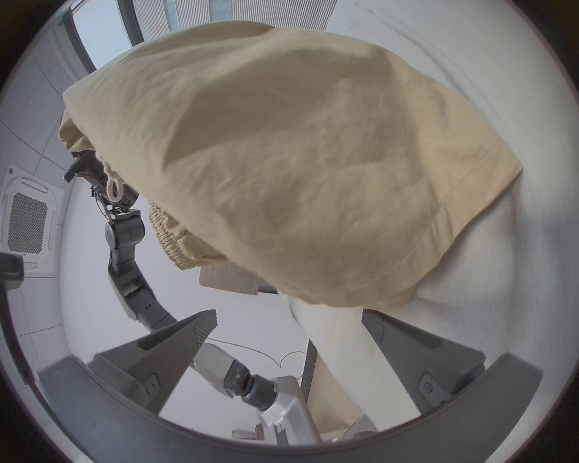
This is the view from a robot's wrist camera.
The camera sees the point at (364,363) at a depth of 0.13 m.
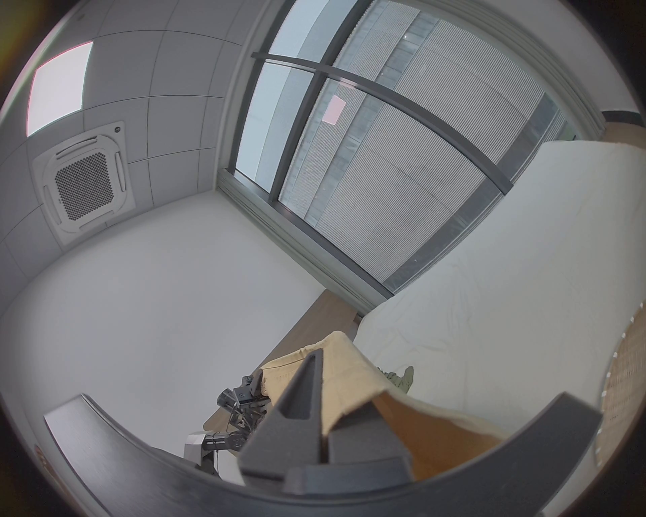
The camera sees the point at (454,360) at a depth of 0.45 m.
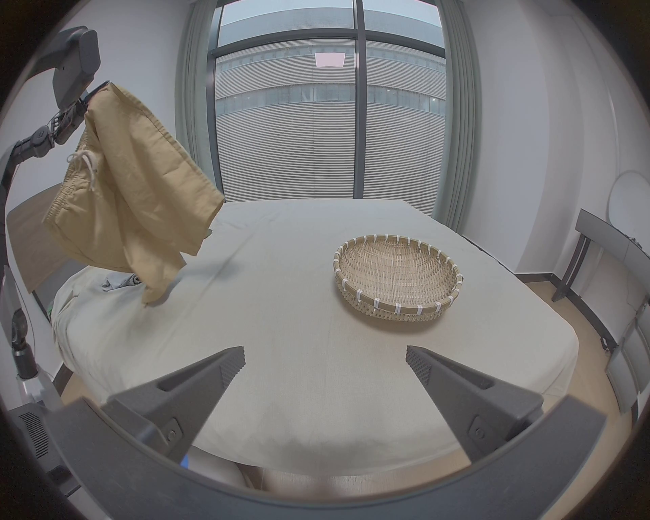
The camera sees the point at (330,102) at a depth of 1.26 m.
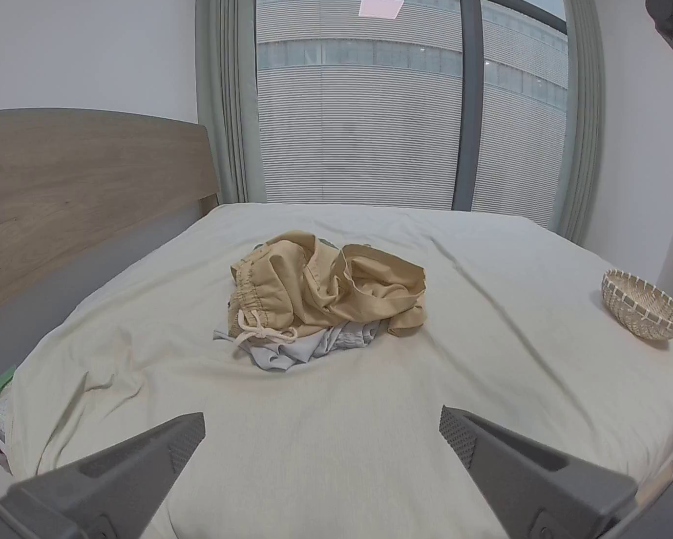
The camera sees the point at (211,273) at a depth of 0.58 m.
